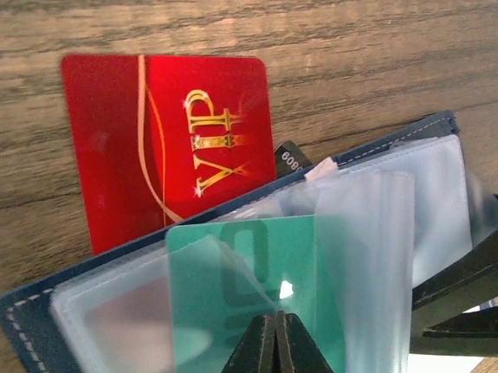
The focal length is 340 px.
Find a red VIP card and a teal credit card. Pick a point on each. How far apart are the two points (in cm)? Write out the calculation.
Red VIP card: at (172, 133), depth ≈ 9.4 cm
Teal credit card: at (238, 270), depth ≈ 9.1 cm
Gap in the image plane ≈ 4.2 cm
Depth gap = 9.4 − 9.1 = 0.3 cm
Straight-line distance = √(gap in the image plane² + depth gap²) = √(4.2² + 0.3²) = 4.2 cm
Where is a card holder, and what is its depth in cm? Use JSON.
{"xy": [22, 313], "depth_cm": 8.2}
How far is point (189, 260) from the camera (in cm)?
8.7
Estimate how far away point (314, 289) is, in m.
0.100
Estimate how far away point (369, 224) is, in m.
0.103
